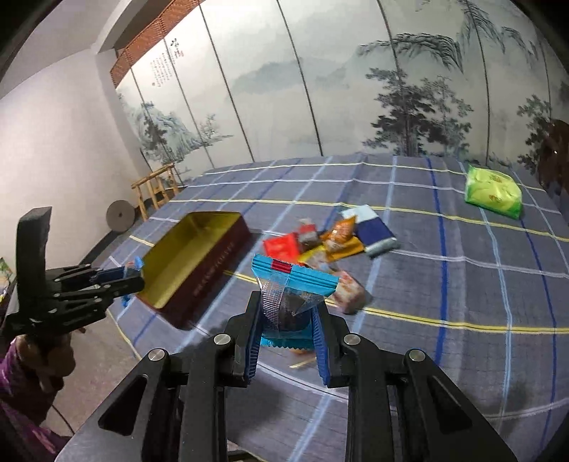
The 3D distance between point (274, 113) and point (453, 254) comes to 120.6 cm.
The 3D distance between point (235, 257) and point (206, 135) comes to 149.2 cm.
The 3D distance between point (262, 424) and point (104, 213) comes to 342.6 cm.
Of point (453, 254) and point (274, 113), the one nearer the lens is point (453, 254).
